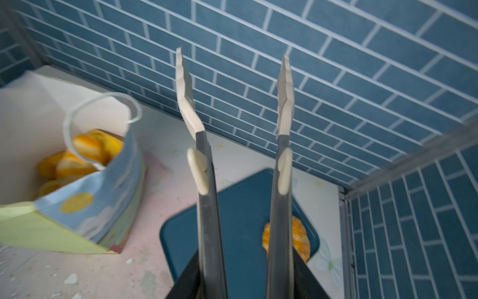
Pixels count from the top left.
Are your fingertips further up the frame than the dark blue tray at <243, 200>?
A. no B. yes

A

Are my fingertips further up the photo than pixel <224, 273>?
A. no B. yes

B

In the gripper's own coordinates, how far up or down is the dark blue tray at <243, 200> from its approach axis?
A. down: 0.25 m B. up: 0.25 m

A

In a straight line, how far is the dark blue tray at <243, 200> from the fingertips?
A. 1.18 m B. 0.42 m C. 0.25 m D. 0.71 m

B

